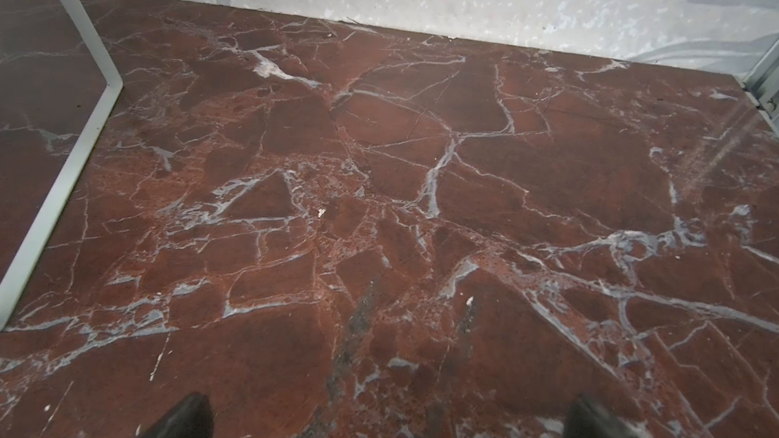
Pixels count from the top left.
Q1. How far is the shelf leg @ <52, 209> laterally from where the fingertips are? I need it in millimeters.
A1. 200mm to the left.

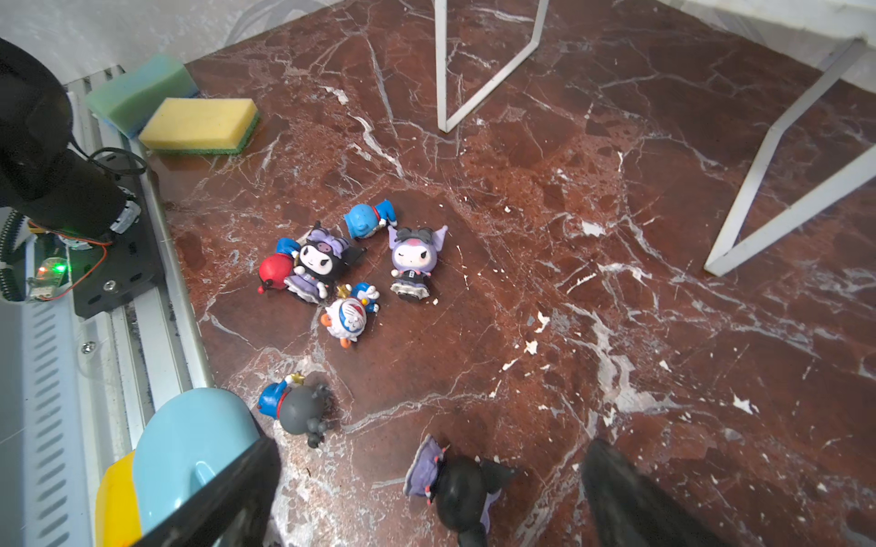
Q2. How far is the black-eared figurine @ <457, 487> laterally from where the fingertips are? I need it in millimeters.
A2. 19mm to the right.

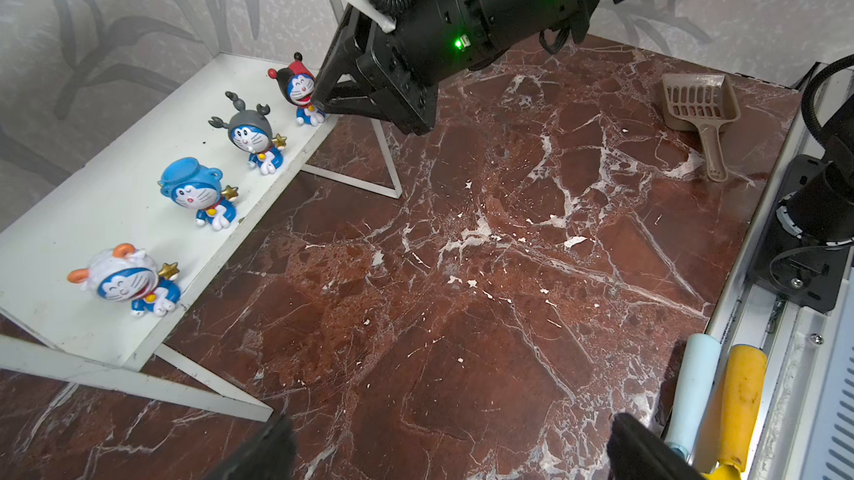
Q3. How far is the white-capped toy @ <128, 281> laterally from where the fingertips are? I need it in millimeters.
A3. 182mm to the left.

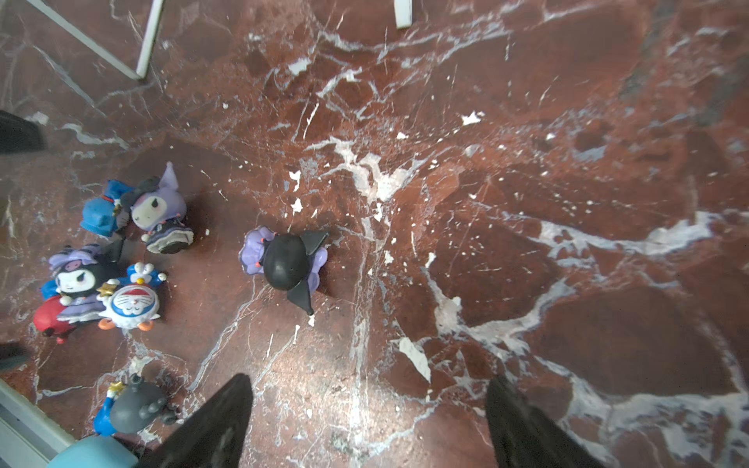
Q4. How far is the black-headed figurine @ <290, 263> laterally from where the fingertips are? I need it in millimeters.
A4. 45mm to the left.

